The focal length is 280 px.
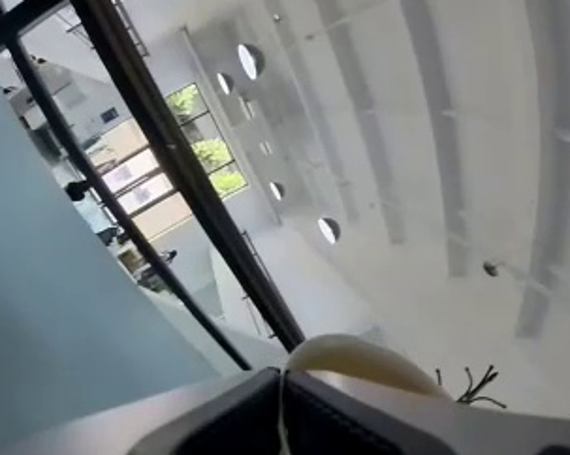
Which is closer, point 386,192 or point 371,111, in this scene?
point 371,111

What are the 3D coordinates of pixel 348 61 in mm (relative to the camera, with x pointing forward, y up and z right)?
(3874, 2502, 975)

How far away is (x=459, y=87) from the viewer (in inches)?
104.54

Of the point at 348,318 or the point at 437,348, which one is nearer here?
the point at 437,348

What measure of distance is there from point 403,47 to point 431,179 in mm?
1784

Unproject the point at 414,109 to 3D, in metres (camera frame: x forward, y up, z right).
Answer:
(3.333, 1.507, 1.670)

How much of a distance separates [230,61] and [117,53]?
6.886 m

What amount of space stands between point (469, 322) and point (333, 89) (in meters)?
4.323

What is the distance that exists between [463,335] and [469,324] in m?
0.217

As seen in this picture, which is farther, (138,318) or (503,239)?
(503,239)

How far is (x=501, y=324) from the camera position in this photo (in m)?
3.581

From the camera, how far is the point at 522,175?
8.066 ft

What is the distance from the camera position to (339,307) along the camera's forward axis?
514.3 centimetres

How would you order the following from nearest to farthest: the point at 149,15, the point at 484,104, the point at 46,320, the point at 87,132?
the point at 46,320, the point at 484,104, the point at 149,15, the point at 87,132

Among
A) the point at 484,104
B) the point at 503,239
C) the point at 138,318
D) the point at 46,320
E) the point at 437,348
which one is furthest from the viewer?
the point at 437,348

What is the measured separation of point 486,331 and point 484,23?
13.033 feet

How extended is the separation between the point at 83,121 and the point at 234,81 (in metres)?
3.957

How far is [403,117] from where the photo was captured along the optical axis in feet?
11.751

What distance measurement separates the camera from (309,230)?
7086 millimetres

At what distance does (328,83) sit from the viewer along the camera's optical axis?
4.494 meters

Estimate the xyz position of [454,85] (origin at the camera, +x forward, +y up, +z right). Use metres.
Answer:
(2.709, 1.570, 1.880)

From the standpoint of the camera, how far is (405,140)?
3783 millimetres

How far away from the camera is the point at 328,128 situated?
5.329 meters
